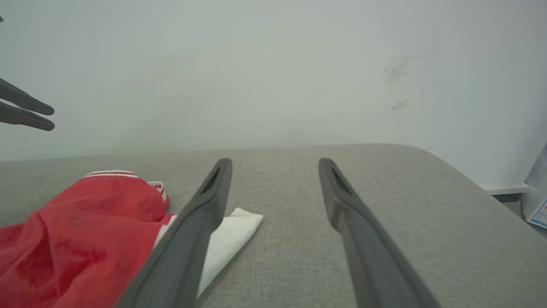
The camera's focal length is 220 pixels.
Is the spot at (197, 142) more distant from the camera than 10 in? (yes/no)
yes
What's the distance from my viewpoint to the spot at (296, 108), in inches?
It's about 22.6 in away.
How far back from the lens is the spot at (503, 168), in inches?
26.8 in.
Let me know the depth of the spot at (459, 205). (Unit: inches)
Close to 10.6 in.
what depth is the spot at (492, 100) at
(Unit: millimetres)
Looks like 571 mm.
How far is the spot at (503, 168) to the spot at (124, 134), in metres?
Roughly 1.187 m.
